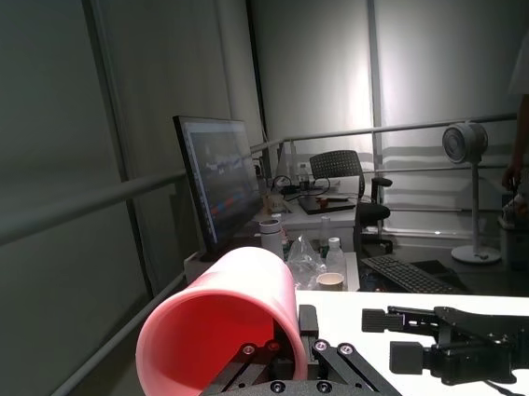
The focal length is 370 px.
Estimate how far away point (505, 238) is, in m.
2.353
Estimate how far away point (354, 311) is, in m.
0.637
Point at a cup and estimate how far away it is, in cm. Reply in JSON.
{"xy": [330, 280], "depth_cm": 98.0}
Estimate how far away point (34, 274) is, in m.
0.860
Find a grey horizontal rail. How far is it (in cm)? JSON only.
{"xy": [15, 226], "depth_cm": 58.6}
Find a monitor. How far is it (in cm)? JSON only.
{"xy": [215, 145], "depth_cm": 109.4}
